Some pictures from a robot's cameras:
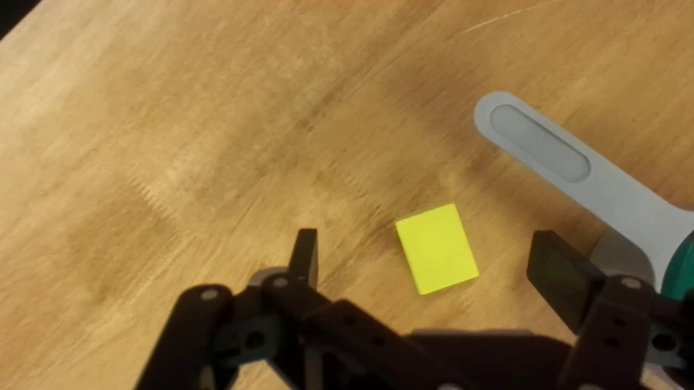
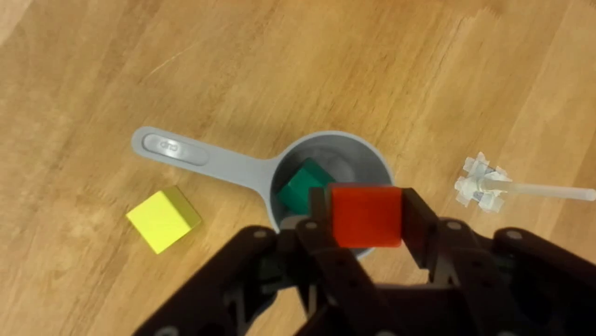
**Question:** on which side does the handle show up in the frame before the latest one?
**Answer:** right

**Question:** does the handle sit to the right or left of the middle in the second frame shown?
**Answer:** left

